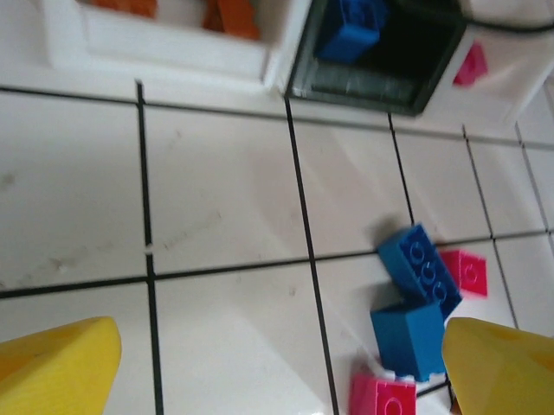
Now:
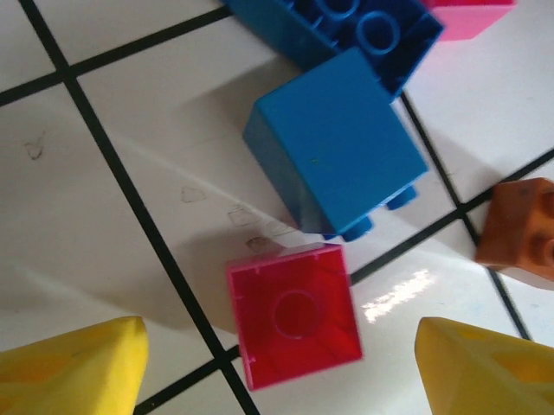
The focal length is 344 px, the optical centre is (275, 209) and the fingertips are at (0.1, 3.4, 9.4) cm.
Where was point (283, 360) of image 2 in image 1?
out of view
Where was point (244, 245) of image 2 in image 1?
[360, 367]
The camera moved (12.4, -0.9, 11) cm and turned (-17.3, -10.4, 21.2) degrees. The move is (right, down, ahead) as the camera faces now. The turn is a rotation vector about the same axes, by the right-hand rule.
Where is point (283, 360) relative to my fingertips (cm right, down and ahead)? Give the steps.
Same point in image 1: out of view, so can't triangulate
Depth ≈ 8.9 cm
Right of the camera = (x − centre x) × depth ÷ focal length = (283 − 275) × 8.9 ÷ 344 = 0.2 cm
Down from the camera = (y − centre y) × depth ÷ focal length = (360 − 209) × 8.9 ÷ 344 = 3.9 cm
Offset = (right, down, depth) − fingertips = (0.2, 3.9, 8.9) − (0.1, 3.4, 9.4) = (0.1, 0.5, -0.5) cm
Would the fingertips close on that exact spot? yes
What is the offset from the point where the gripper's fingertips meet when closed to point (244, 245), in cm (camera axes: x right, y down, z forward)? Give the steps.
Same point in image 1: (360, 367)
Lens distortion: small
Without the rotation = (360, 367) rotated by (17.3, 10.4, -21.2) degrees = (454, 211)
Parallax in x = 454 − 244 = 210 px
Pixels from centre = 454 − 275 = 179 px
Depth = (focal length × move right − pixels from centre × move ahead) ÷ parallax = (344 × 12.4 − 179 × 11) ÷ 210 = (4265.6 − 1969) ÷ 210 = 2296.6 ÷ 210 = 10.9 cm
Right of the camera = (x − centre x) × depth ÷ focal length = (244 − 275) × 10.9 ÷ 344 = -1.0 cm
Down from the camera = (y − centre y) × depth ÷ focal length = (245 − 209) × 10.9 ÷ 344 = 1.1 cm
Offset = (right, down, depth) − fingertips = (-1.0, 1.1, 10.9) − (0.1, 3.4, 9.4) = (-1.1, -2.3, 1.5) cm
Would the fingertips close on that exact spot? no
